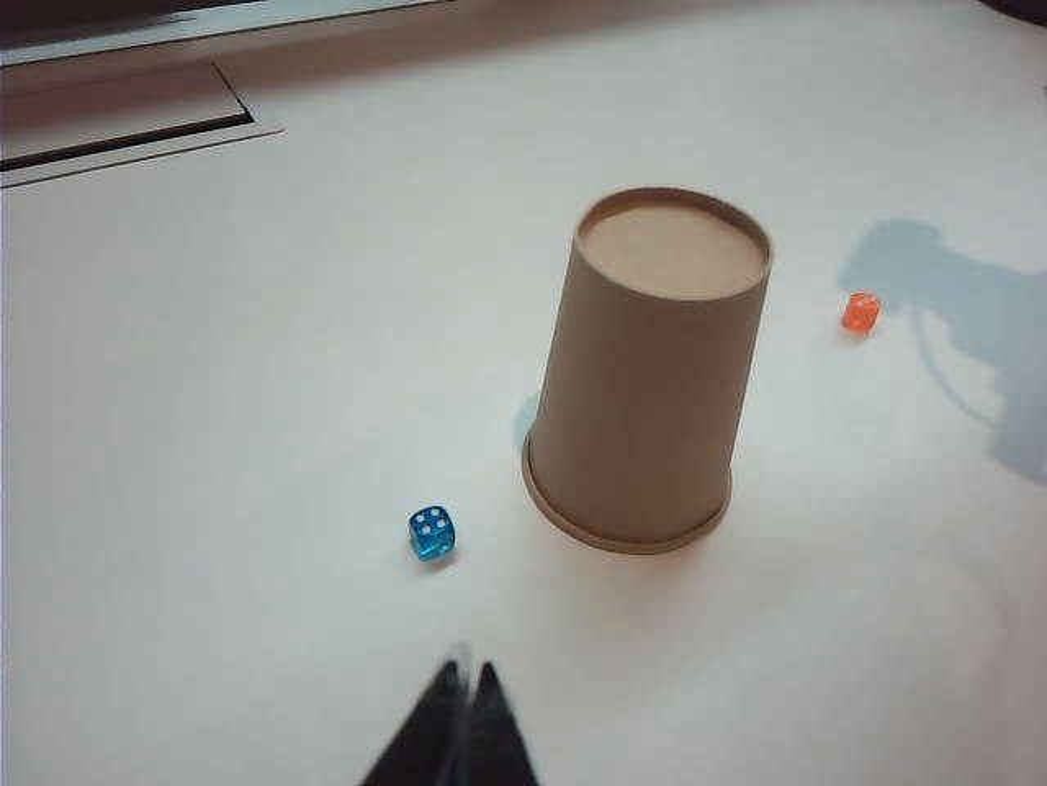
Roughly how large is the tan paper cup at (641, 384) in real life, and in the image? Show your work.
Real span: about 11.2 cm
Opposite edges: (612, 551), (677, 189)
Span in the image = sqrt((677 - 612)^2 + (551 - 189)^2) = 368 px
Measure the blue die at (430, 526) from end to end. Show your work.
Real span: about 1.7 cm
Opposite edges: (427, 506), (437, 559)
Span in the image = sqrt((437 - 427)^2 + (559 - 506)^2) = 54 px
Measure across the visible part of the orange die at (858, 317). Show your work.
Real span: about 1.9 cm
Opposite edges: (852, 335), (869, 292)
Span in the image = sqrt((869 - 852)^2 + (335 - 292)^2) = 46 px
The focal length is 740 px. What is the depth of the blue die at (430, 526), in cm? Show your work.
Distance from the camera = focal length * real span / span in the image = 740 * 1.7 / 54 = 23.3 cm
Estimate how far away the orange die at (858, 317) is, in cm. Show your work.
Distance from the camera = focal length * real span / span in the image = 740 * 1.9 / 46 = 30.6 cm
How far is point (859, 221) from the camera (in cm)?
38.5
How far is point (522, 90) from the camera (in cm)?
47.3
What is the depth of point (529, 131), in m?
0.43
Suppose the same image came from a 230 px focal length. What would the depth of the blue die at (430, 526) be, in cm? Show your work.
Distance from the camera = focal length * real span / span in the image = 230 * 1.7 / 54 = 7.2 cm
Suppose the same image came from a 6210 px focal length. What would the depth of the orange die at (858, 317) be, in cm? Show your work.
Distance from the camera = focal length * real span / span in the image = 6210 * 1.9 / 46 = 256.5 cm
